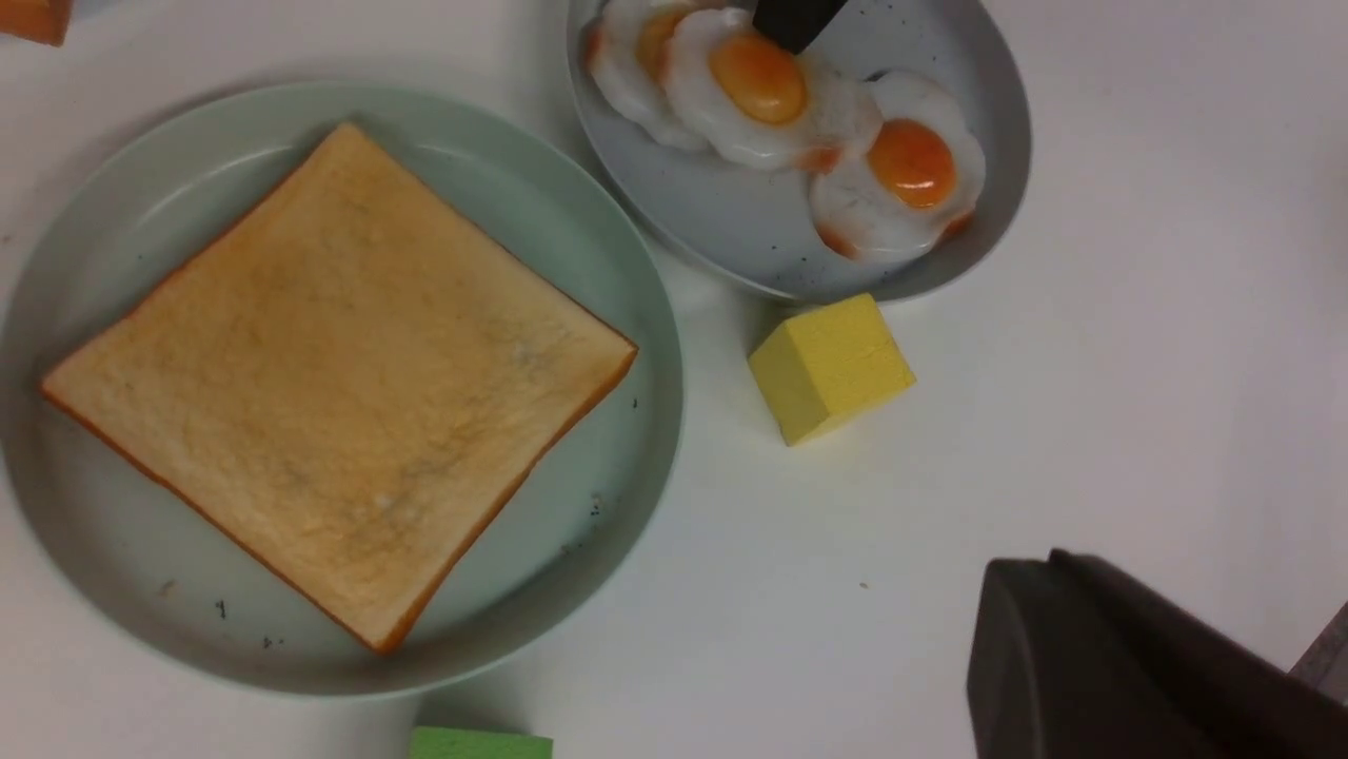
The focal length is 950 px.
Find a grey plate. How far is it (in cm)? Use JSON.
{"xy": [147, 560], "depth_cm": 25.9}
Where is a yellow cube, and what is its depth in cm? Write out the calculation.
Position in the image: (830, 367)
Edge pixels: (764, 397), (890, 334)
Apparent size = sqrt((890 - 764)^2 + (397 - 334)^2) = 141 px
Physical size ≈ 4.6 cm
Distance = focal length * physical size / apparent size = 950 * 4.6 / 141 = 31.0 cm
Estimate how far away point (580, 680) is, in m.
0.284
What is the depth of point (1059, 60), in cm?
42.3
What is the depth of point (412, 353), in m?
0.282
